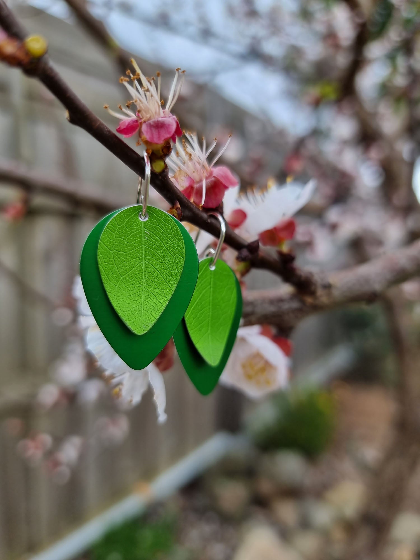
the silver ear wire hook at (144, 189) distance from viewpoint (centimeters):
10.4
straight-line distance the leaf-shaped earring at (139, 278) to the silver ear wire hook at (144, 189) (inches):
0.7
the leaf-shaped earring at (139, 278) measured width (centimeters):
2.4
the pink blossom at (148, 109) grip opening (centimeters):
1.8
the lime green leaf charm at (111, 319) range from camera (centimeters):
10.4
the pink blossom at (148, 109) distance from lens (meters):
0.105
